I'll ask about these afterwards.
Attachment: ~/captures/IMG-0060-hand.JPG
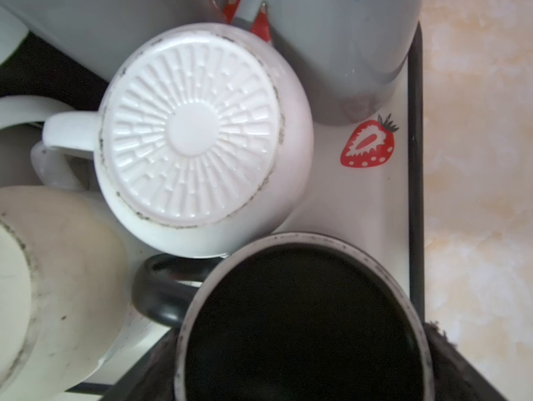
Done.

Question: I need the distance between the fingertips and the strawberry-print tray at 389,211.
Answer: 4.4 in

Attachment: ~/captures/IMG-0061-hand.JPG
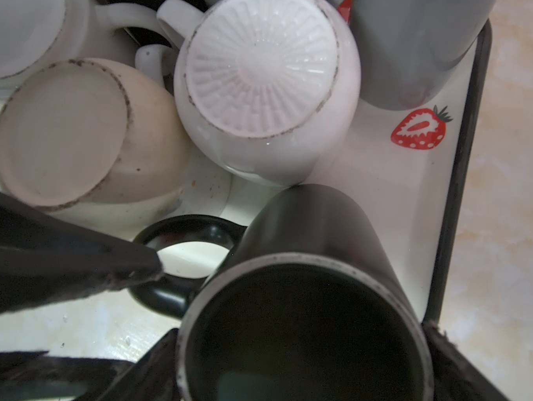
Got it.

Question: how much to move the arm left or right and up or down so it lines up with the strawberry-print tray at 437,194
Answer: right 4.0 in / up 0.0 in

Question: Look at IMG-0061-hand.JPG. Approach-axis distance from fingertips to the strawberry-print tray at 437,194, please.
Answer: 4.1 in

